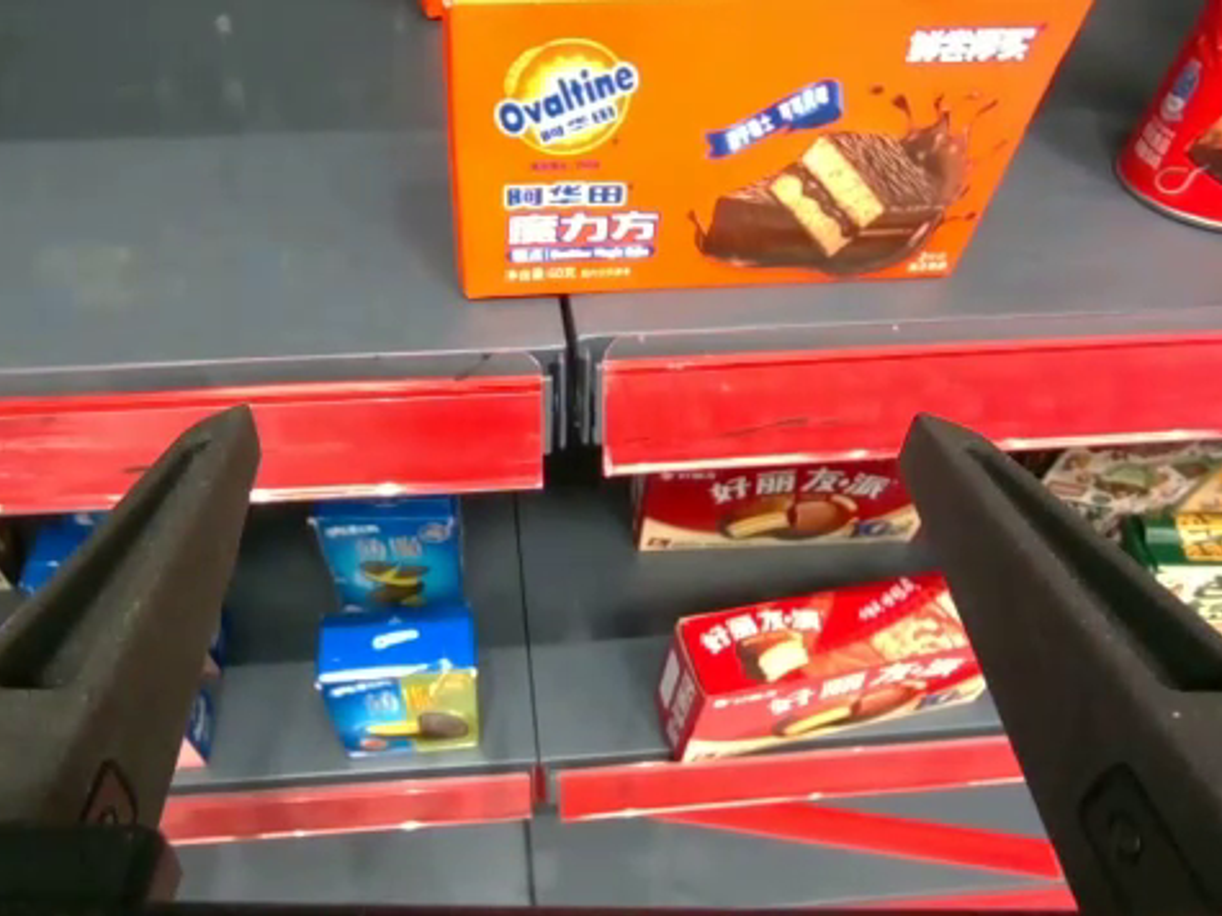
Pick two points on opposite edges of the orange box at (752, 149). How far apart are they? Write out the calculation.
Actual size ~ 17.5 cm
Endpoints: (451, 149), (1014, 149)
Apparent size = 1014 - 451 = 563 px
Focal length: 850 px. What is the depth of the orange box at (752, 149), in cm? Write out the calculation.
Distance from the camera = focal length * actual size / apparent size = 850 * 17.5 / 563 = 26.4 cm
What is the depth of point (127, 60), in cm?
39.8
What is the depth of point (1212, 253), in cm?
31.2
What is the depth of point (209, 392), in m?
0.278
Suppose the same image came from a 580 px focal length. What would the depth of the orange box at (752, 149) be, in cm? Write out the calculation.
Distance from the camera = focal length * actual size / apparent size = 580 * 17.5 / 563 = 18.0 cm
